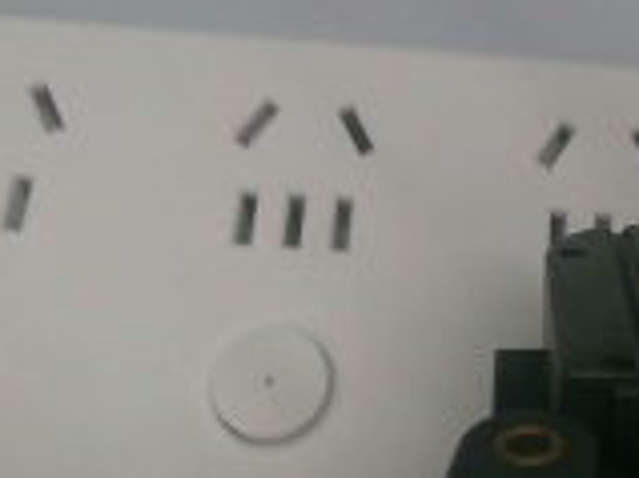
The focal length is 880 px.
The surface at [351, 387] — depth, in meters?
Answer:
Approx. 0.111 m
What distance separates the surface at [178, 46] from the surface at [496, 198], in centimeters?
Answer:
Approx. 5.0 cm
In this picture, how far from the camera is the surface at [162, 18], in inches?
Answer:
Approx. 6.8 in
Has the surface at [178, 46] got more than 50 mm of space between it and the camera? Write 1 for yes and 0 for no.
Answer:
1
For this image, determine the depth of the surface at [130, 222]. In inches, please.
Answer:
Approx. 4.8 in
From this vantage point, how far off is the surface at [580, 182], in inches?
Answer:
Approx. 4.6 in
